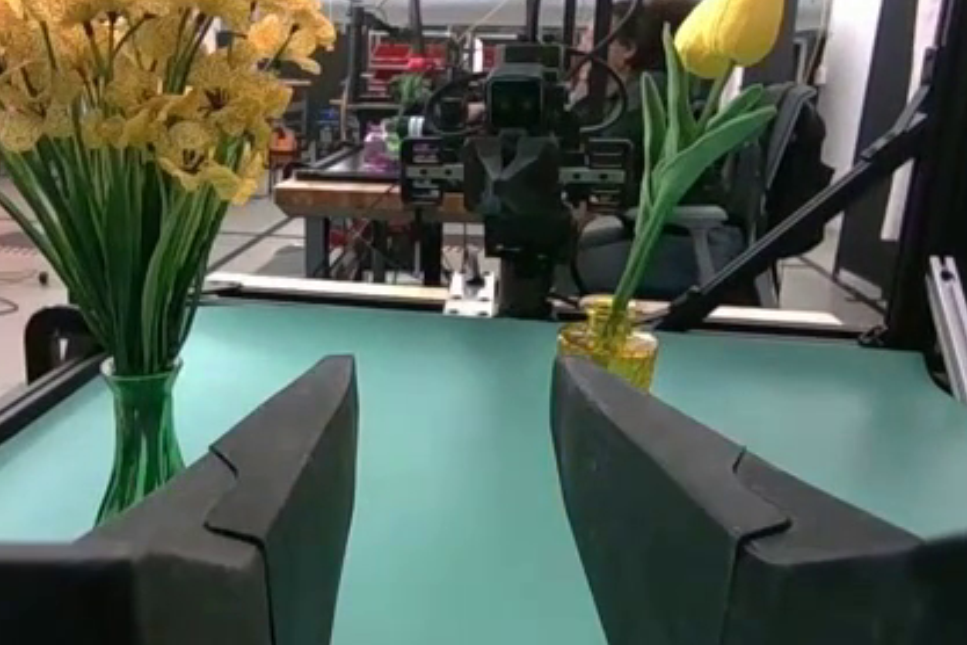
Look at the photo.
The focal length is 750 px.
For a straight-on approach to the yellow tulip located at (x=731, y=26), shift the end effector 17.5 cm to the right and 3.8 cm up.
The approach-axis offset between the TCP and the yellow tulip located at (x=731, y=26) is 33.7 cm.
